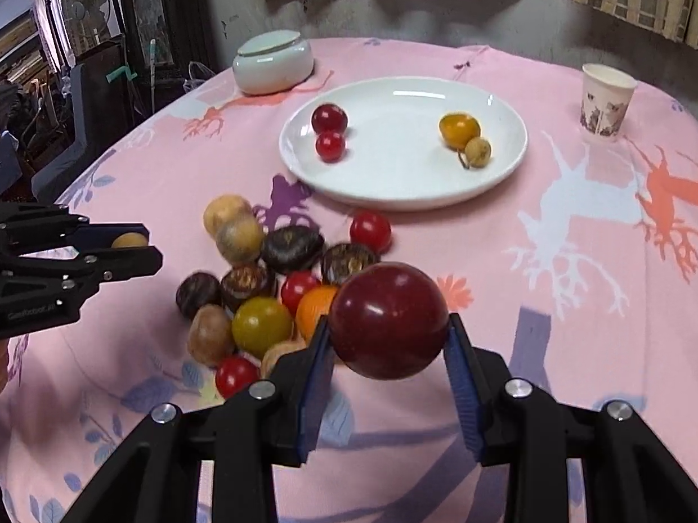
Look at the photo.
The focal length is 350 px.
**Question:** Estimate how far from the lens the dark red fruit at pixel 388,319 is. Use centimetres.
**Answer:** 9.5

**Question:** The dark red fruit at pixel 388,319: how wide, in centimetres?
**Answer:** 3.7

